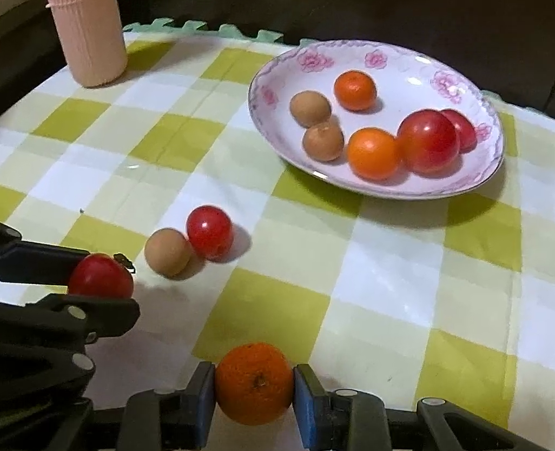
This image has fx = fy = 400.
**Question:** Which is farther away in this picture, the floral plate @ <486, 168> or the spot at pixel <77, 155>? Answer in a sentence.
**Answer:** The spot at pixel <77, 155> is more distant.

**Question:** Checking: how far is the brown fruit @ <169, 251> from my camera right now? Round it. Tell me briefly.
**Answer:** About 21 cm.

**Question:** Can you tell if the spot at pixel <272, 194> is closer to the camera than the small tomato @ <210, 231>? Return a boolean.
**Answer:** False

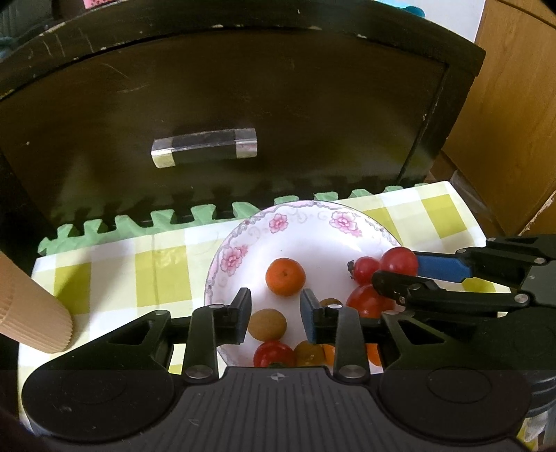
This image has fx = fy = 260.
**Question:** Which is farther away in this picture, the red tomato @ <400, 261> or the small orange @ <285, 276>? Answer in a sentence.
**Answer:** The small orange is more distant.

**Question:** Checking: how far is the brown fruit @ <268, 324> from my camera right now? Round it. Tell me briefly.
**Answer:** About 19 cm.

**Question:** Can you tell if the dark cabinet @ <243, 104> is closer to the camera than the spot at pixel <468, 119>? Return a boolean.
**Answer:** True

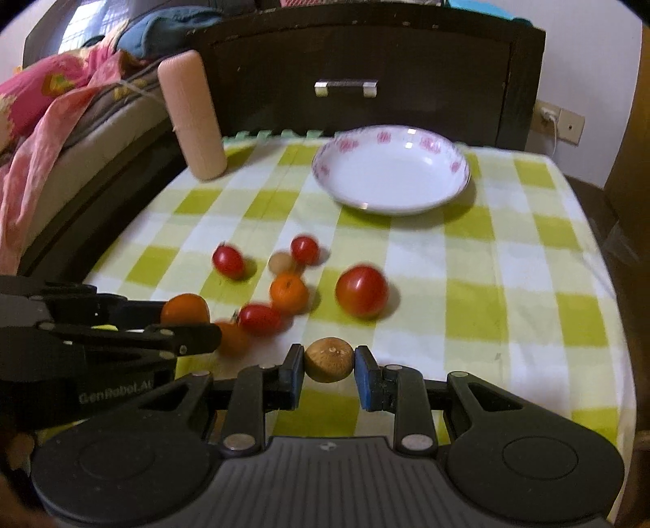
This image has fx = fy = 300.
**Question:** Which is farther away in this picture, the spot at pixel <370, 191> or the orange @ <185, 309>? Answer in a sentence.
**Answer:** The spot at pixel <370, 191> is more distant.

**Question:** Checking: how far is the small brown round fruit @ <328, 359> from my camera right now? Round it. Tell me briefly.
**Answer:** About 13 cm.

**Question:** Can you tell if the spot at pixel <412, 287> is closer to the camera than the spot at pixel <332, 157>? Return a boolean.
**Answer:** True

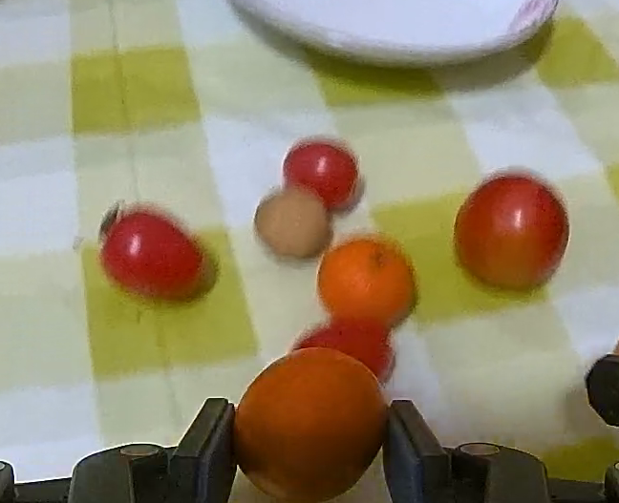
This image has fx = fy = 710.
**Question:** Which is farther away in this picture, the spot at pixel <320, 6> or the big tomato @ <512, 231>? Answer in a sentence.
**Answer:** The spot at pixel <320, 6> is more distant.

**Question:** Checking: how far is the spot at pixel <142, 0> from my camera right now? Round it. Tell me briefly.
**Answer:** About 35 cm.

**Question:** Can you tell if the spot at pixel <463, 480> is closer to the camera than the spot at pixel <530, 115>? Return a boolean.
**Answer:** True

